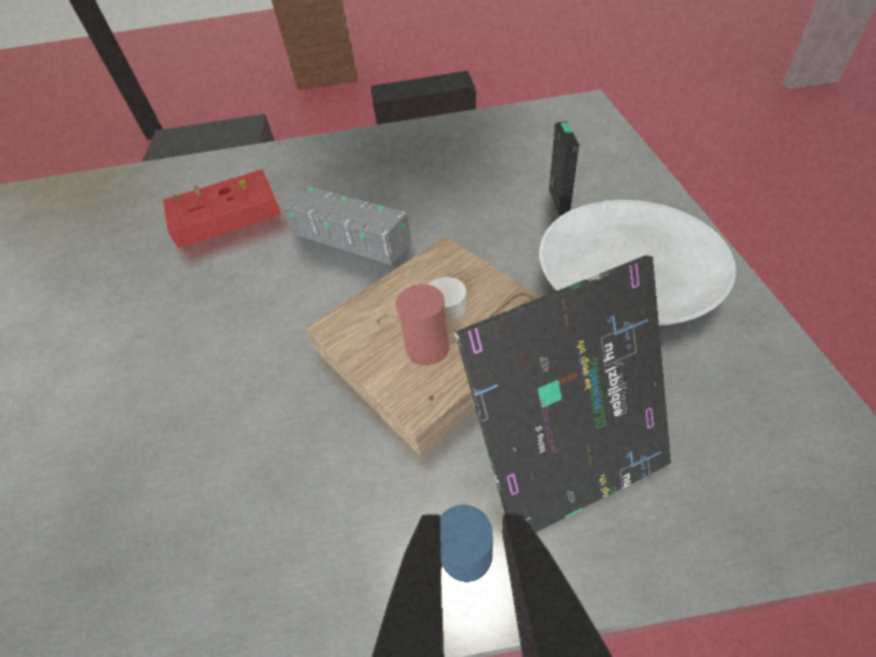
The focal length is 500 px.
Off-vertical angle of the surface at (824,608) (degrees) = 90
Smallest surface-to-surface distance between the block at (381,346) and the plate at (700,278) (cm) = 2.4
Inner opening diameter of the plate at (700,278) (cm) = 18.5
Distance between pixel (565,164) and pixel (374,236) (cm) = 22.5
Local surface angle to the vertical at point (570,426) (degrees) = 26
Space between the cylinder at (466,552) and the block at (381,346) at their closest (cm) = 6.6
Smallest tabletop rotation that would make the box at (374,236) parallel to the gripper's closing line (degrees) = 29
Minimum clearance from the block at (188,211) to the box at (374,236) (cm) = 4.1
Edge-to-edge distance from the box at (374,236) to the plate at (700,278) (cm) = 15.1
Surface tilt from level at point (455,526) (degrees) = 0
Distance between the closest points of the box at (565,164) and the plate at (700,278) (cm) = 1.6
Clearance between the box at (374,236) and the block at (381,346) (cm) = 3.9
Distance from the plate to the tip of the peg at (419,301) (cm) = 6.0
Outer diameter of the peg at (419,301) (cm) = 3.9
